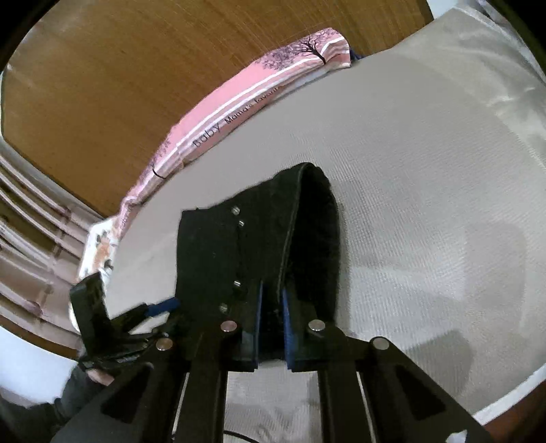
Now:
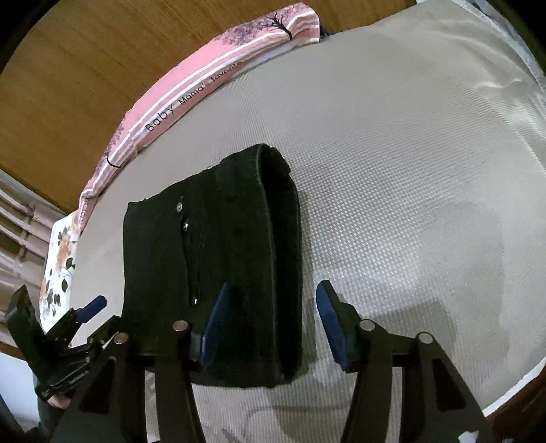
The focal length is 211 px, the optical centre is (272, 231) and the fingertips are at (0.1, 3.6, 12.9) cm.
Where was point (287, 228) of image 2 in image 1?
[330, 234]
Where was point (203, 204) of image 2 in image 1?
[257, 213]
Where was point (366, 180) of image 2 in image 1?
[396, 195]
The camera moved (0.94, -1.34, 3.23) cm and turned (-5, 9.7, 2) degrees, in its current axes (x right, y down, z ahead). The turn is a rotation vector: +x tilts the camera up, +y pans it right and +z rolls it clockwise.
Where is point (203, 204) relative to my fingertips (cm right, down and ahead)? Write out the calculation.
Match in image 1: (257, 213)
Lens distortion: too large to triangulate
Depth: about 15.9 cm
Right of the camera: about -5.4 cm
Down from the camera: about -2.2 cm
Offset = (right, down, depth) - fingertips = (-5.4, -2.2, 15.9) - (0.1, 3.6, 12.9) = (-5.5, -5.8, 3.0) cm
Would closing now pinch that exact spot? no
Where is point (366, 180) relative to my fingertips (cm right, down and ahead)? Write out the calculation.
Match in image 1: (396, 195)
Lens distortion: too large to triangulate
Depth: about 16.2 cm
Right of the camera: about 7.9 cm
Down from the camera: about -4.3 cm
Offset = (right, down, depth) - fingertips = (7.9, -4.3, 16.2) - (0.1, 3.6, 12.9) = (7.8, -7.9, 3.3) cm
Would closing now pinch that exact spot? no
